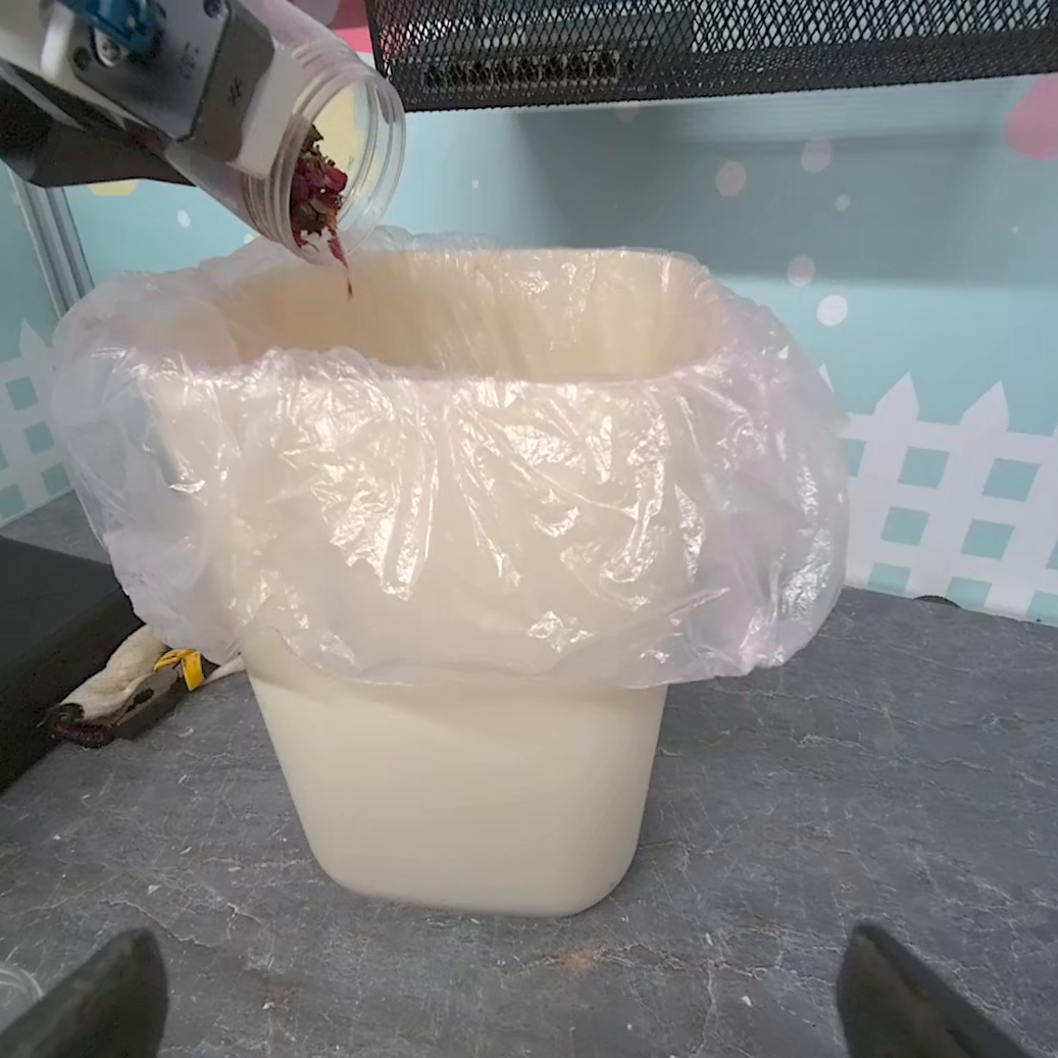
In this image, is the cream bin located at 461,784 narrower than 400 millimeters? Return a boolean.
true

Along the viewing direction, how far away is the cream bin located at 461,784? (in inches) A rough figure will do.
around 11 inches

